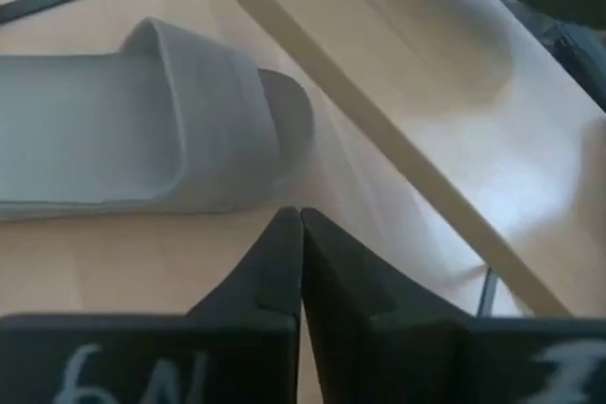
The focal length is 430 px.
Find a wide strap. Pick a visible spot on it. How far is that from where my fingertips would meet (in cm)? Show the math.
Where the fingertips would meet: at (298, 239), depth ≈ 10.9 cm
Wide strap: at (225, 120), depth ≈ 22.9 cm
Ahead = object depth − fingertip depth = 22.9 − 10.9 = 12.0 cm
Right of the fingertips ≈ -2.7 cm
Down from the fingertips ≈ -4.2 cm
Straight-line distance = √(ahead² + right² + down²) = √(12.0² + (-2.7)² + (-4.2)²) = 13.0 cm
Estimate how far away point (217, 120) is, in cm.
22.6
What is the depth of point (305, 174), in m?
0.323
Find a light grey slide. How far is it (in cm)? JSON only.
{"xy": [157, 127], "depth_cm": 24.2}
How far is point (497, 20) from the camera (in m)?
0.260
